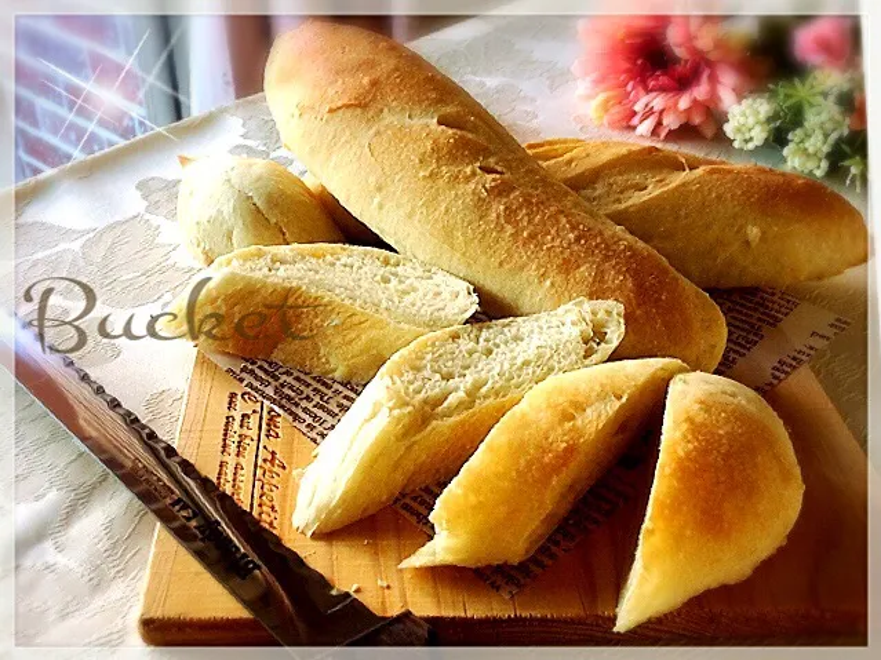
(1) Of the second baguette near (x=714, y=211) and the bread slice with soft crumb near (x=443, y=407), which lies nearer to the camera? Reply in plain English.
Solution: I'd say the bread slice with soft crumb.
(2) Of the flower bouquet and the golden brown baguette near (x=468, y=192), which lies nearer to the camera? Reply in plain English.
Solution: I'd say the golden brown baguette.
(3) Of the surface at (x=224, y=465) and the surface at (x=159, y=252), which lies nearer to the camera? Reply in plain English.
Solution: I'd say the surface at (x=224, y=465).
(4) Camera distance of the surface at (x=673, y=199)? Reply in plain English.
Solution: Roughly 25.1 inches.
(5) what depth is the surface at (x=390, y=287) at
Reply in plain English.
Solution: Roughly 23.4 inches.
(6) Find the distance between the flower bouquet near (x=730, y=83) and the second baguette near (x=714, y=211). Reply in plain English.
Solution: Close to 4.6 inches.
